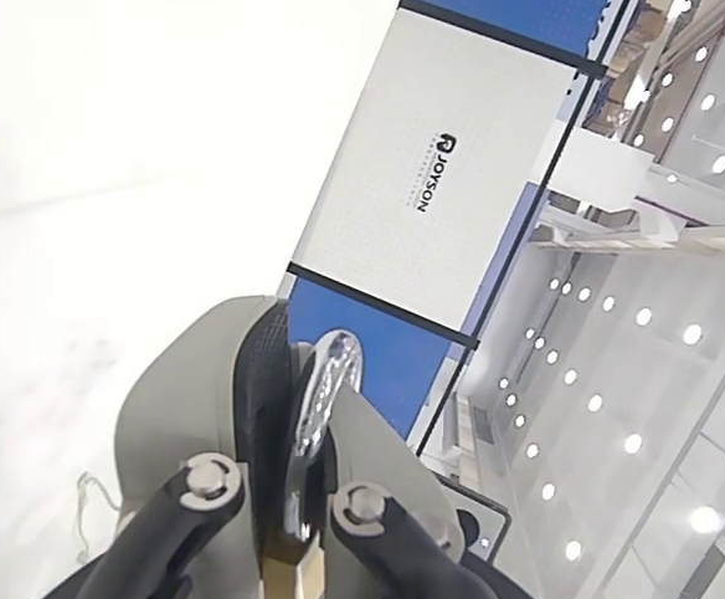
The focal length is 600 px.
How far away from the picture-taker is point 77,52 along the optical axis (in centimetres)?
21.9

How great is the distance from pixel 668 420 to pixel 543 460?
2.725 metres

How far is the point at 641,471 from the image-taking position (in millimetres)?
9819

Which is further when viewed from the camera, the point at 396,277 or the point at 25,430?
the point at 396,277

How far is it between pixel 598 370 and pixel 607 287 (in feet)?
5.733

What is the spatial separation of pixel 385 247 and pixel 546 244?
35.184 ft

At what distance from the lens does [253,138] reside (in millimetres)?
432

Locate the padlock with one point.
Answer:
(287, 583)

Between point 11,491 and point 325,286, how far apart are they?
2912 mm

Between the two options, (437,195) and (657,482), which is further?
(657,482)

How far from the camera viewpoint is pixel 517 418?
12602 millimetres

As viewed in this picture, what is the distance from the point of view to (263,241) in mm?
575

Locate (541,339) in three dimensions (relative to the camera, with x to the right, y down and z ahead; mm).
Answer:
(3663, 842, 12554)

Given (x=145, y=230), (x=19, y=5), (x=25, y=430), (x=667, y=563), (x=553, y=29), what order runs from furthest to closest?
(x=667, y=563) > (x=553, y=29) > (x=145, y=230) > (x=25, y=430) > (x=19, y=5)

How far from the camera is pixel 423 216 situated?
3029 mm

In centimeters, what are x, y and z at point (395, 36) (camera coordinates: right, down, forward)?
(15.0, -123.4, 293.6)

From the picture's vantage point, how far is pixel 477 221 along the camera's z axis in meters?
2.980

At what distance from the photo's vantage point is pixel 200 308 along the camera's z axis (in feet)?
1.570
